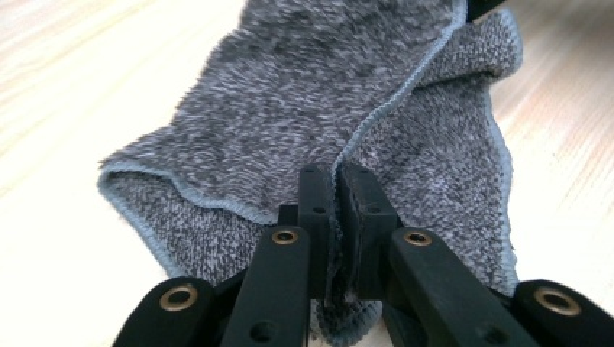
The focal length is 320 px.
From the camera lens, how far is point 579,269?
0.133 meters

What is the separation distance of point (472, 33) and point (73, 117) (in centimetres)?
21.9

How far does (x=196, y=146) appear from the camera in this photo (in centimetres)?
16.0

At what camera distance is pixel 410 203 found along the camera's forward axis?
0.130m

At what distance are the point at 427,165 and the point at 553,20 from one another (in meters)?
0.148

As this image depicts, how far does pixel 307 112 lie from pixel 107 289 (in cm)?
12.4

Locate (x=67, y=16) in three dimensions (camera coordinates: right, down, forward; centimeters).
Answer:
(-16.4, -10.8, 21.3)

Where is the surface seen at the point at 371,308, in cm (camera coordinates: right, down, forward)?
(2.1, 4.3, 10.1)

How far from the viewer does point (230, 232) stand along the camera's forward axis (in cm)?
12.9

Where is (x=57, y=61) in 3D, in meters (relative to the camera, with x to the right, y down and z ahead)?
(-0.156, -0.070, 0.195)

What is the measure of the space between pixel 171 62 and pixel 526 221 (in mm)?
209

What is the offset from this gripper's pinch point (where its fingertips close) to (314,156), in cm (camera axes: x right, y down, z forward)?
(-0.6, -1.6, 3.6)

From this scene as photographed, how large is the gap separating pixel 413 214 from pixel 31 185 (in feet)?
0.608

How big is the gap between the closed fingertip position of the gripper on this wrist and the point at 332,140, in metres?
0.046

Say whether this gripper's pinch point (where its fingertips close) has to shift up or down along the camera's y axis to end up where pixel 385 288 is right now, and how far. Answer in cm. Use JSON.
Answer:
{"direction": "down", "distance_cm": 2.2}

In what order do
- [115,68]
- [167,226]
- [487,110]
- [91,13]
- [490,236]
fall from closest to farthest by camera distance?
[490,236]
[167,226]
[487,110]
[115,68]
[91,13]

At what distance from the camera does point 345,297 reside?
97 millimetres

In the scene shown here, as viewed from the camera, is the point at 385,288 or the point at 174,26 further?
the point at 174,26

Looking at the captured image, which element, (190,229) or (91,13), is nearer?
(190,229)

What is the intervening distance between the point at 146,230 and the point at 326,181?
8.2 cm

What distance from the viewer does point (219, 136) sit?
0.537 feet

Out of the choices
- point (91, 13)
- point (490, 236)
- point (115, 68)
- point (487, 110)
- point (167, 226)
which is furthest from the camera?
point (91, 13)

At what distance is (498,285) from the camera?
102 millimetres

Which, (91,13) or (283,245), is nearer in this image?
(283,245)

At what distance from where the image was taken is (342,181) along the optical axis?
4.34 inches

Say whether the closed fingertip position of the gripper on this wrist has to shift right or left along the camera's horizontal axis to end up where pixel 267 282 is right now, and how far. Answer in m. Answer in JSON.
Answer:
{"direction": "left", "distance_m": 0.017}

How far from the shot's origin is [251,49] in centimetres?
18.3
